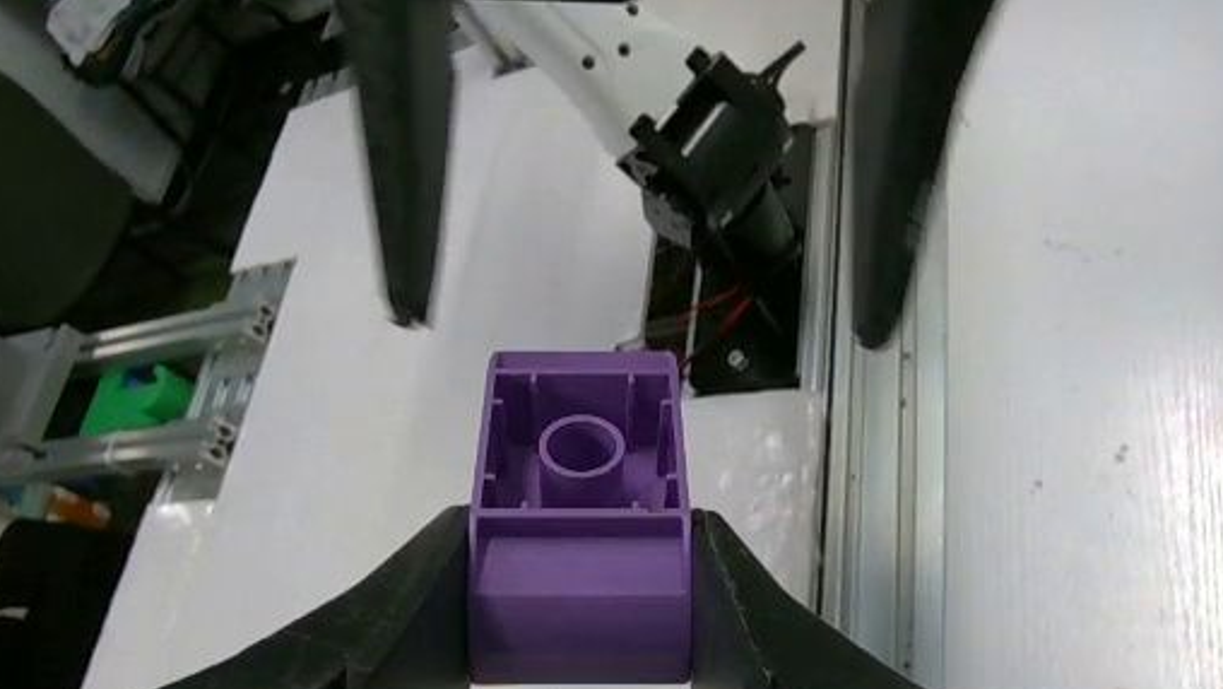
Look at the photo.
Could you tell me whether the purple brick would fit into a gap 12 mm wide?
No.
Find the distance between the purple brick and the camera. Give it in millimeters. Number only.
145
